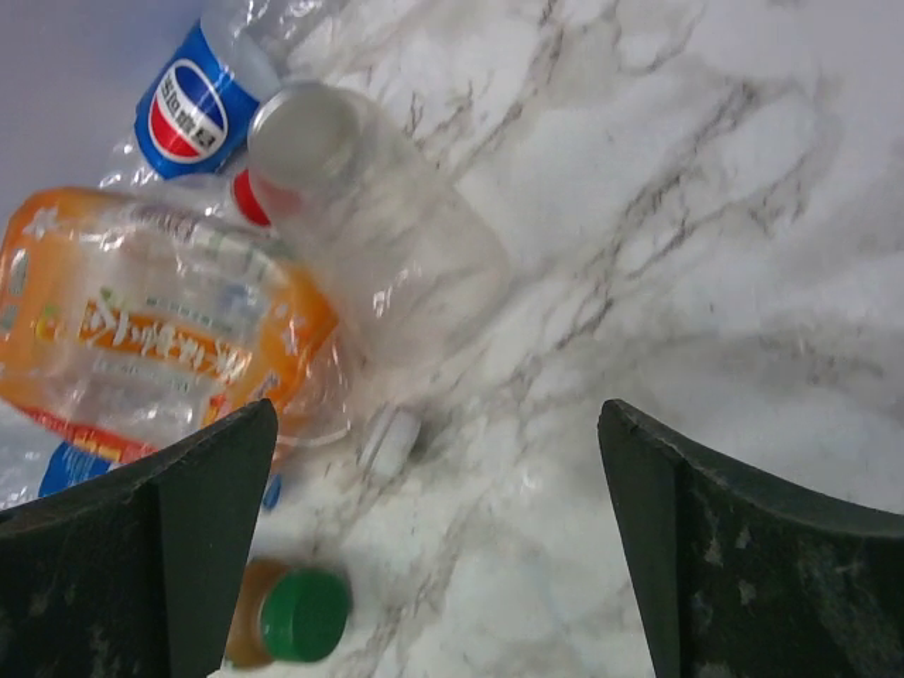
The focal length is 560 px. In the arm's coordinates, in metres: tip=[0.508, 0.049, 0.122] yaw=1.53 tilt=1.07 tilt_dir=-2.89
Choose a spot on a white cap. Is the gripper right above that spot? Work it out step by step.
White cap: at (390, 431)
Where the gripper would land: (558, 413)
Error right in the picture ~ -0.068 m
Error up in the picture ~ -0.007 m
Picture right, in the arm's axes = (cos(yaw), sin(yaw)) = (cos(1.53), sin(1.53)) = (0.041, 0.999)
Picture up, in the arm's axes = (-sin(yaw), cos(yaw)) = (-0.999, 0.041)
Move = error right * picture right + error up * picture up = -0.068 * (0.041, 0.999) + (-0.007) * (-0.999, 0.041) = (0.004, -0.068) m
Target = tip + move = (0.508, 0.049) + (0.004, -0.068) = (0.512, -0.019) m
Length of the move = sqrt(0.004**2 + (-0.068)**2) = 0.068 m
Lined up (within 0.02 m)? 0.068 >= 0.02, so no
